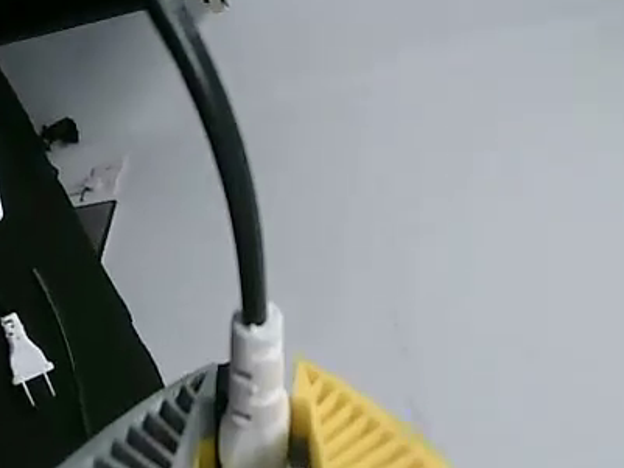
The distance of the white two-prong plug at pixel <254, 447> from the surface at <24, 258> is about 371 millimeters.
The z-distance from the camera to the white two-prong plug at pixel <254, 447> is 114 millimeters.
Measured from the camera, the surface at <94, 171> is 1582 millimeters away.
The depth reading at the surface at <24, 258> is 441 millimeters.
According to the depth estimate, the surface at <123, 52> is 1747 millimeters from the camera.
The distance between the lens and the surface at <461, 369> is 1028 millimeters.
